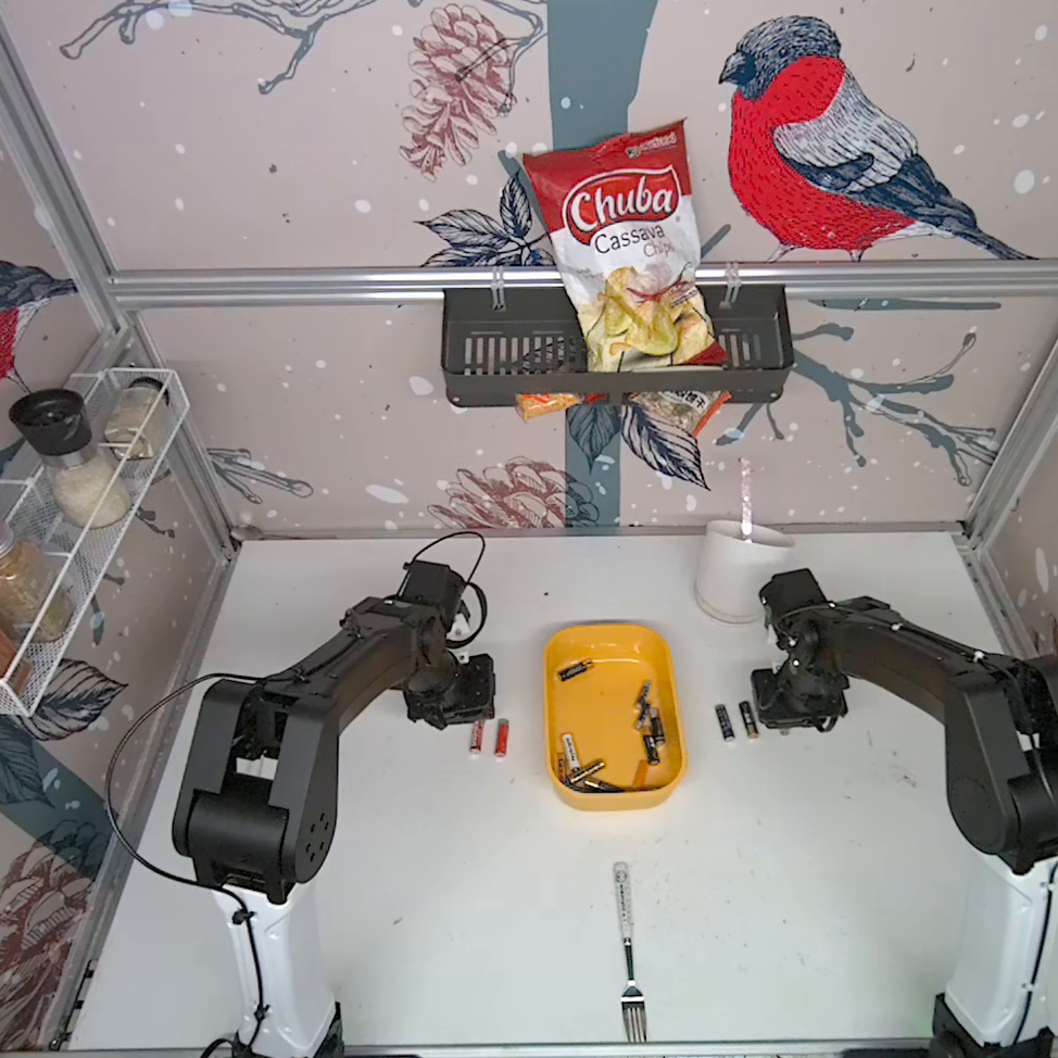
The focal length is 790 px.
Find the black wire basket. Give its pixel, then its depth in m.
(495, 351), 0.960 m
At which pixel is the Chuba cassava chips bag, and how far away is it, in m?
(619, 213), 0.836 m
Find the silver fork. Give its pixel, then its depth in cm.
(633, 1007), 80.2 cm
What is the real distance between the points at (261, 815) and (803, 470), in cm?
96.1
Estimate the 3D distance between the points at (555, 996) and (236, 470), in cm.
86.5
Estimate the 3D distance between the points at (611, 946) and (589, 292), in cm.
71.8
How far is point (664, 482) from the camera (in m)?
1.24
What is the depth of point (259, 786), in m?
0.55
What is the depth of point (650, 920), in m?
0.85
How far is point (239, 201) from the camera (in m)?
0.90
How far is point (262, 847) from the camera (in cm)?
52.0
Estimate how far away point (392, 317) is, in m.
1.02
